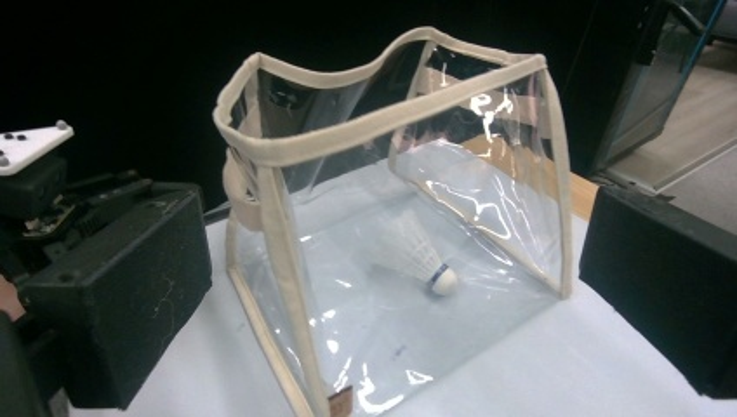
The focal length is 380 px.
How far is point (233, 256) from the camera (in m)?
0.364
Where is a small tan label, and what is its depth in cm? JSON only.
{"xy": [341, 398], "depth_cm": 22.3}
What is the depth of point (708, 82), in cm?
235.5
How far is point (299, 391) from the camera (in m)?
0.276
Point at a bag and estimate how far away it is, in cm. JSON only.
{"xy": [395, 172], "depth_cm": 43.7}
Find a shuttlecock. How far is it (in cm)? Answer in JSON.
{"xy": [400, 251], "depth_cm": 38.8}
